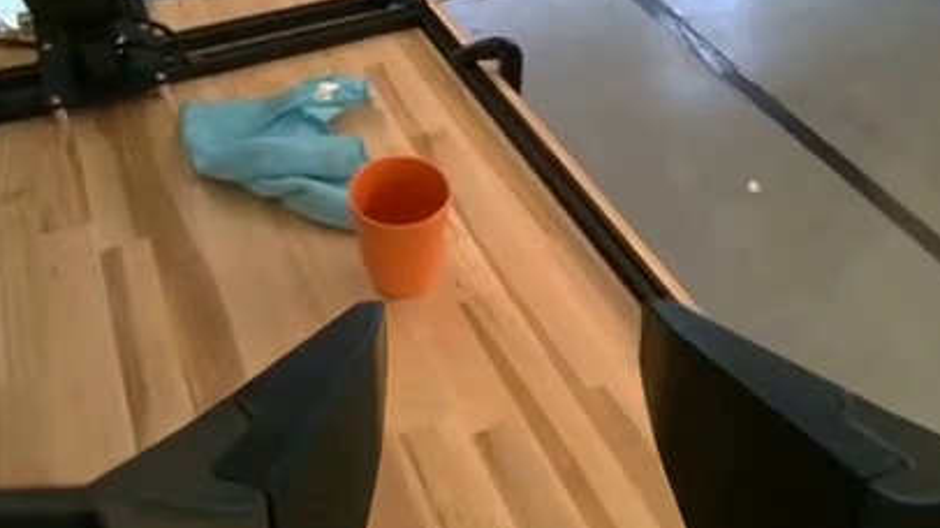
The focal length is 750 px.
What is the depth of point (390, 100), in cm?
83.4
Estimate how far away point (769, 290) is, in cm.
176.2
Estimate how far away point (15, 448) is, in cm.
53.6
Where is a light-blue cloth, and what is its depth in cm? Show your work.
Location: (285, 144)
Endpoints: (182, 147), (370, 154)
Span in the image = sqrt((370 - 182)^2 + (154 - 147)^2) = 188 px
Physical span ≈ 19.0 cm
Distance from the camera = focal length * physical span / span in the image = 750 * 19.0 / 188 = 75.8 cm
